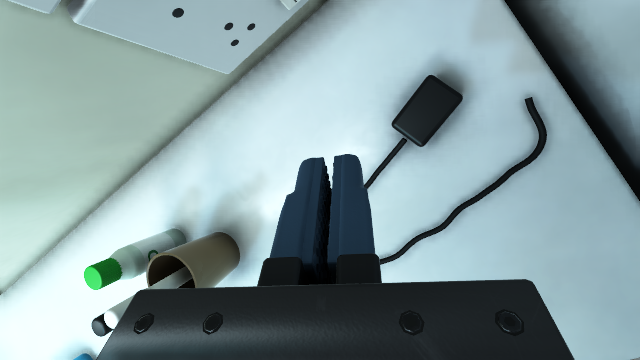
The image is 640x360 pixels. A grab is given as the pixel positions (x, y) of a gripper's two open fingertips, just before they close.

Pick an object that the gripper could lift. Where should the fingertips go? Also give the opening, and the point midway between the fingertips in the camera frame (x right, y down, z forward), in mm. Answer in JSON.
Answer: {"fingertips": [[400, 95], [450, 131]], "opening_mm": 63, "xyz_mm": [107, -68, 289]}

